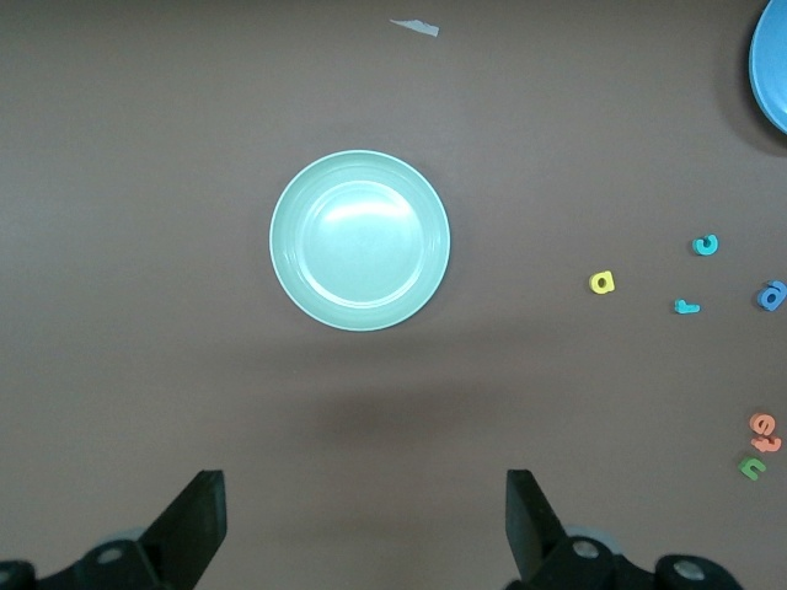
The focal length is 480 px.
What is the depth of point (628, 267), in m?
0.552
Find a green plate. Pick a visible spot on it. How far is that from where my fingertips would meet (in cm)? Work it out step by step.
Where the fingertips would meet: at (367, 480), depth: about 16.4 cm
Green plate: at (359, 226), depth: about 54.0 cm
Ahead = object depth - fingertip depth = 54.0 - 16.4 = 37.6 cm
Right of the fingertips: about -3.2 cm
Down from the fingertips: about -14.5 cm
Straight-line distance = sqrt(ahead^2 + right^2 + down^2) = sqrt(37.6^2 + (-3.2)^2 + (-14.5)^2) = 40.4 cm
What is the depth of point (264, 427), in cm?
57.1
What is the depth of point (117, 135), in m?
0.533
